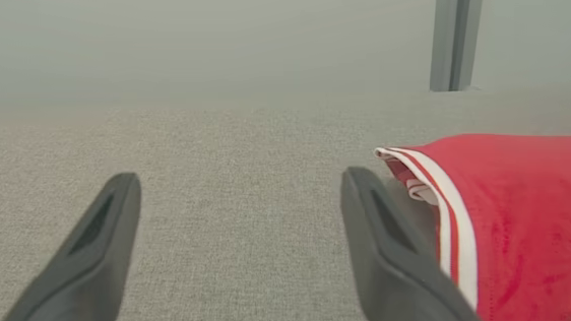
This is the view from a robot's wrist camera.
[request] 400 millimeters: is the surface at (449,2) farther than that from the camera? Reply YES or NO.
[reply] YES
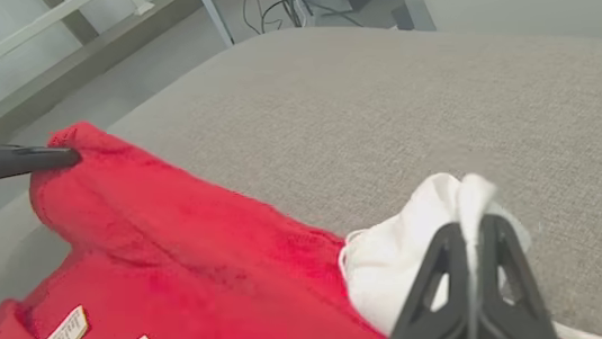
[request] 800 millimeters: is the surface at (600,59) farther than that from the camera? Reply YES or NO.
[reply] NO
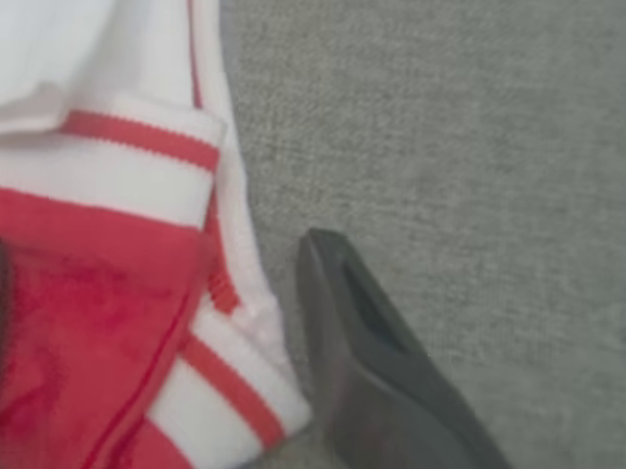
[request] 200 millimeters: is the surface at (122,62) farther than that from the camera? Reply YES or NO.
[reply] NO
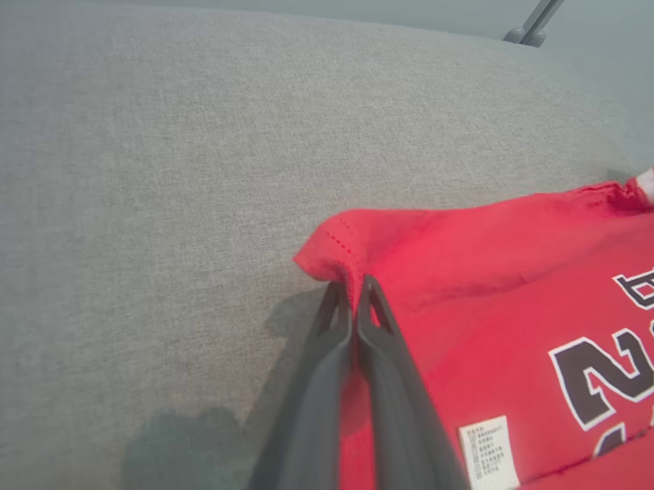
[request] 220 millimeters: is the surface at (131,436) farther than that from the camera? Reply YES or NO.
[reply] NO
